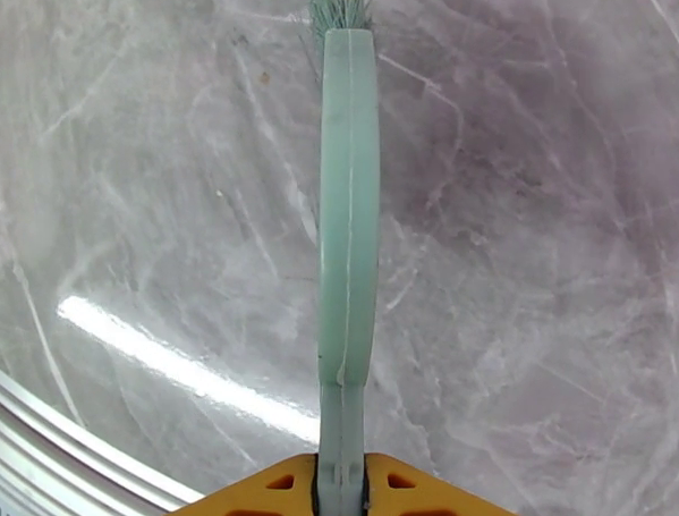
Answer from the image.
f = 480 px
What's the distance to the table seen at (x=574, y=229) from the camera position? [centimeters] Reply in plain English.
The table seen at (x=574, y=229) has a depth from the camera of 25.7 centimeters.
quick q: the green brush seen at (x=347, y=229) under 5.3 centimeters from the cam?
no
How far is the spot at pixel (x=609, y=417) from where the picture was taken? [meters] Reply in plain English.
The distance between the lens and the spot at pixel (x=609, y=417) is 0.266 meters.
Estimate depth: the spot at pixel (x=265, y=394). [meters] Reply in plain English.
The spot at pixel (x=265, y=394) has a depth from the camera of 0.272 meters.
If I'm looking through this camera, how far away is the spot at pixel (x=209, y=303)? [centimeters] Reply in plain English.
The spot at pixel (x=209, y=303) sits 26.9 centimeters from the camera.
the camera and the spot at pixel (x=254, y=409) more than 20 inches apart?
no
